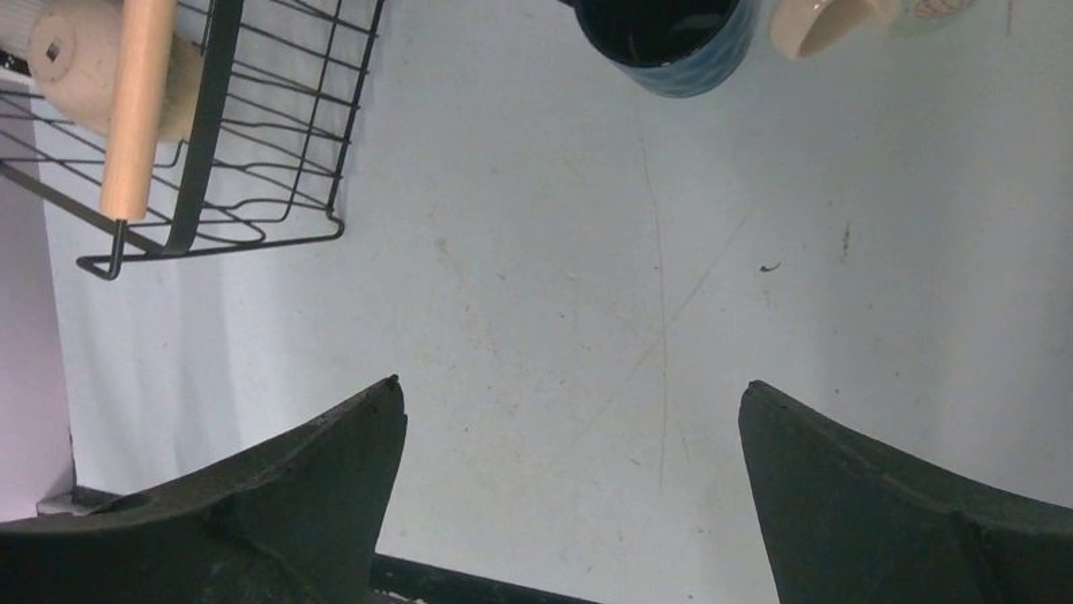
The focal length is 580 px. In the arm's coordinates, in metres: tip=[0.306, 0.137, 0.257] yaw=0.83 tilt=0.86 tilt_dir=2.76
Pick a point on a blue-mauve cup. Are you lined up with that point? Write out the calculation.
Blue-mauve cup: pixel (689, 27)
Spot straight below the gripper: (716, 312)
Error right in the picture ≈ -0.020 m
Error up in the picture ≈ 0.178 m
Picture right, in the arm's axes = (cos(yaw), sin(yaw)) = (cos(0.83), sin(0.83)) = (0.675, 0.738)
Picture up, in the arm's axes = (-sin(yaw), cos(yaw)) = (-0.738, 0.675)
Move = error right × picture right + error up × picture up = -0.020 × (0.675, 0.738) + 0.178 × (-0.738, 0.675) = (-0.145, 0.105) m
New position = tip + move = (0.306, 0.137) + (-0.145, 0.105) = (0.161, 0.242) m
Length of the move = √((-0.145)² + 0.105²) = 0.179 m
Lined up (within 0.02 m)? 0.179 ≥ 0.02, so no
